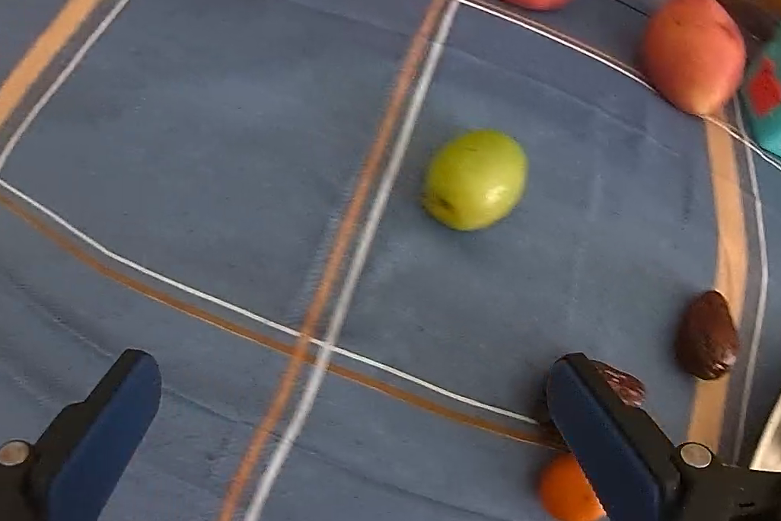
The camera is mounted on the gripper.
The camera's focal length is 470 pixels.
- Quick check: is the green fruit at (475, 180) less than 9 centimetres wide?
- yes
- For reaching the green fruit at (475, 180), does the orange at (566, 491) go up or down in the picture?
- up
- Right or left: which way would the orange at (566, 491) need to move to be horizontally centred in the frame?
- left
